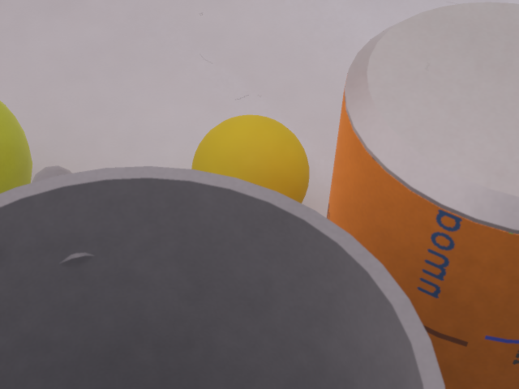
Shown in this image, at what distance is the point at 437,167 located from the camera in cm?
14.6

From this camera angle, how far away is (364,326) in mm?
134

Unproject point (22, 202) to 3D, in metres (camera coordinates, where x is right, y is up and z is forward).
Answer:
(-0.040, -0.001, 0.137)

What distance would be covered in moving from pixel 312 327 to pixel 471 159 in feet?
0.14

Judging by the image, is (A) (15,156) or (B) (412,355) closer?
(B) (412,355)

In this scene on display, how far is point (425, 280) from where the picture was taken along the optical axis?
0.16 metres

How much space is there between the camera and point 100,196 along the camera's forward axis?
0.14 metres

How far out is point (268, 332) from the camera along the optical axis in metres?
0.16

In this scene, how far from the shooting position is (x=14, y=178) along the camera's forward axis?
0.25 meters

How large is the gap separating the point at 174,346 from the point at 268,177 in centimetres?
9.2

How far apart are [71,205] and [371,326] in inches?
2.18

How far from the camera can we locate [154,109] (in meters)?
0.33

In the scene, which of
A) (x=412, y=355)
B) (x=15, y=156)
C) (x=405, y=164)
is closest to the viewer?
(x=412, y=355)

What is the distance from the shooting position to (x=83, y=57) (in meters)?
0.35

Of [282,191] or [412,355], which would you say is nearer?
[412,355]

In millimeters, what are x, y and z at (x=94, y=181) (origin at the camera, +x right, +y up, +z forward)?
(-28, 2, 140)

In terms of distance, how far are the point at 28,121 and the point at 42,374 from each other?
0.567ft

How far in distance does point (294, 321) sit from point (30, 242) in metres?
0.05

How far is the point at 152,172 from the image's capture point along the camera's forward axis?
142 millimetres

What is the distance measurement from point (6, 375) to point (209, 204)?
0.183ft

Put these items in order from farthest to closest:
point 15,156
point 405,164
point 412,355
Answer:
point 15,156, point 405,164, point 412,355

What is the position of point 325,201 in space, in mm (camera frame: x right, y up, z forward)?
(24, -2, 296)

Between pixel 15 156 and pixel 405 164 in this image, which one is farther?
pixel 15 156
